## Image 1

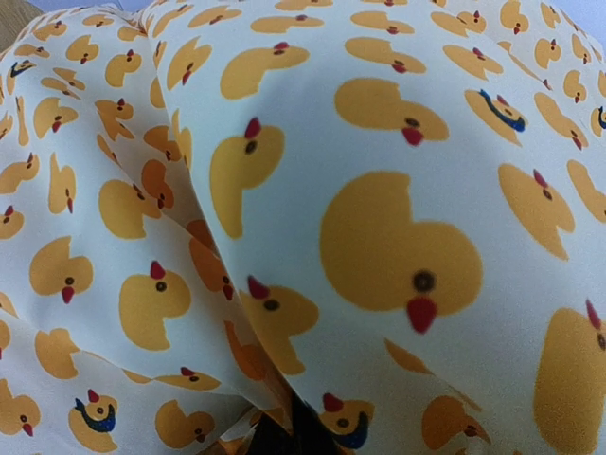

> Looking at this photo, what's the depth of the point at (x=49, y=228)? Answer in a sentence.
Judging by eye, the point at (x=49, y=228) is 93 mm from the camera.
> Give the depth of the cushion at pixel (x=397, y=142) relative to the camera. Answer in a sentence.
The cushion at pixel (x=397, y=142) appears at a camera distance of 76 mm.
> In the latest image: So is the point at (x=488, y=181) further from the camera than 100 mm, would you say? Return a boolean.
False
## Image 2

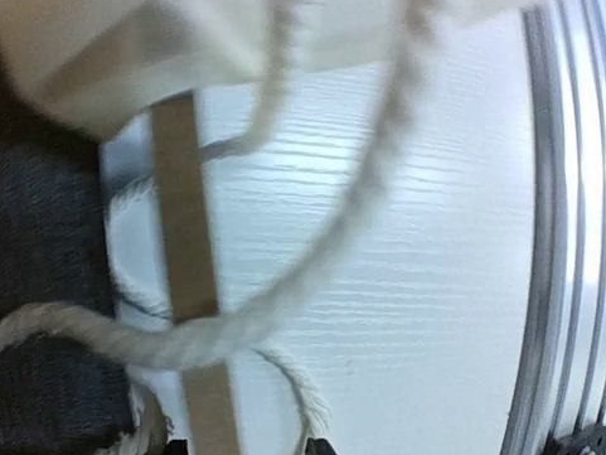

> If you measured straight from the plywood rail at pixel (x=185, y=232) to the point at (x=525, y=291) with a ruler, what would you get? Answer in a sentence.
The 3D distance between the plywood rail at pixel (x=185, y=232) and the point at (x=525, y=291) comes to 204 mm.
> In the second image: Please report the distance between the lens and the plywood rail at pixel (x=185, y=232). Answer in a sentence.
The camera sees the plywood rail at pixel (x=185, y=232) at a depth of 84 mm.
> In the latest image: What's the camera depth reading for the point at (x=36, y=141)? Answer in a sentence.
The estimated depth of the point at (x=36, y=141) from the camera is 120 mm.
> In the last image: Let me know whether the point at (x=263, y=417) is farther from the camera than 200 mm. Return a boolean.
False
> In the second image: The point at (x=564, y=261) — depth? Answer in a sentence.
From the lens, the point at (x=564, y=261) is about 218 mm away.
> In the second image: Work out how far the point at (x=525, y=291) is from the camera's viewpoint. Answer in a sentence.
Looking through the camera, the point at (x=525, y=291) is about 218 mm away.
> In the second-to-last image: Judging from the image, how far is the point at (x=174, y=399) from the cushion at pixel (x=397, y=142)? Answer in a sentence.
The straight-line distance between the point at (x=174, y=399) and the cushion at pixel (x=397, y=142) is 93 mm.
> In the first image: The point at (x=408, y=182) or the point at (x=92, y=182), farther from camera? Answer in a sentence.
As for the point at (x=408, y=182) and the point at (x=92, y=182), the farther away is the point at (x=92, y=182).
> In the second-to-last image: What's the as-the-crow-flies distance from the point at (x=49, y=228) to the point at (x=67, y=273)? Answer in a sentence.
The Euclidean distance from the point at (x=49, y=228) to the point at (x=67, y=273) measures 21 mm.
